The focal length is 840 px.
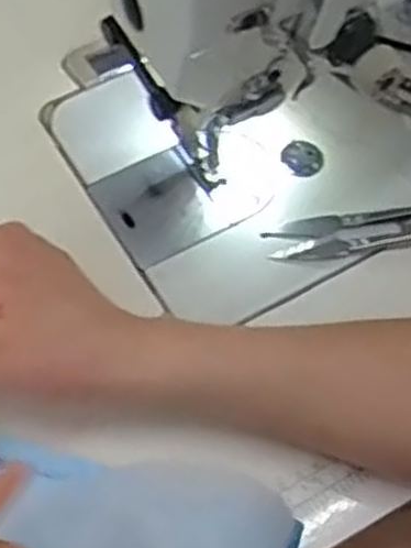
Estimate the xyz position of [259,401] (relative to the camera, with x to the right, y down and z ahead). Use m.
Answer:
(0.024, 0.057, 0.375)

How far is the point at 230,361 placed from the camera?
37.4 centimetres

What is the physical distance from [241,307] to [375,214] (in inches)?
3.55

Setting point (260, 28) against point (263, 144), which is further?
point (263, 144)

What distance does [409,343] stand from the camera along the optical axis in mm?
375

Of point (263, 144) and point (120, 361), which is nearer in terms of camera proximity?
point (120, 361)

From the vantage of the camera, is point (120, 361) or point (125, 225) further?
point (125, 225)

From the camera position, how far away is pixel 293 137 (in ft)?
1.640

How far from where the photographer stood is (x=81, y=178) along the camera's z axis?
0.484 metres

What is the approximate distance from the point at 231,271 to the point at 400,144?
0.423 feet

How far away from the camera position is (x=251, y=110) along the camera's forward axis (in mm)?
414

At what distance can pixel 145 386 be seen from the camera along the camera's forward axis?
37.4 cm

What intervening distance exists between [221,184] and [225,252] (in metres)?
0.043

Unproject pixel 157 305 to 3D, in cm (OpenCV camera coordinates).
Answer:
(-2.5, 1.7, 44.6)

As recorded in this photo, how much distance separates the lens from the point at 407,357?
371mm

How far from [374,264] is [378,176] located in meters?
0.057

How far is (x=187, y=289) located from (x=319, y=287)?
2.76 inches

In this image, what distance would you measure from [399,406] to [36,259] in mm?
175

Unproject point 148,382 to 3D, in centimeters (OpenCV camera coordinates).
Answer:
(-2.5, 4.9, 37.4)

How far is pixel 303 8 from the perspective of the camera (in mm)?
356

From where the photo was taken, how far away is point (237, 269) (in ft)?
1.498
